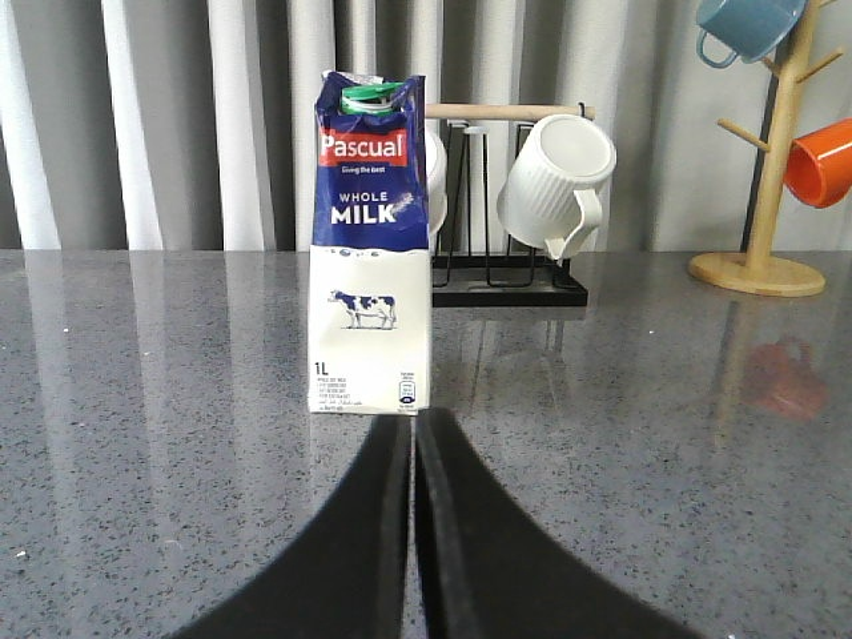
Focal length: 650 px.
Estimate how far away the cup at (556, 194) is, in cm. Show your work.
True size ≈ 11.7 cm
Edge pixels: (531, 245), (592, 123)
Size in pixels = sqrt((592 - 531)^2 + (245 - 123)^2) = 136 px
Depth = focal length * true size / size in pixels = 650 * 11.7 / 136 = 55.9 cm
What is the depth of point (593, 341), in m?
0.530
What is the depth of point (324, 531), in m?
0.076
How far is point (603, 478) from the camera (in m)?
0.349
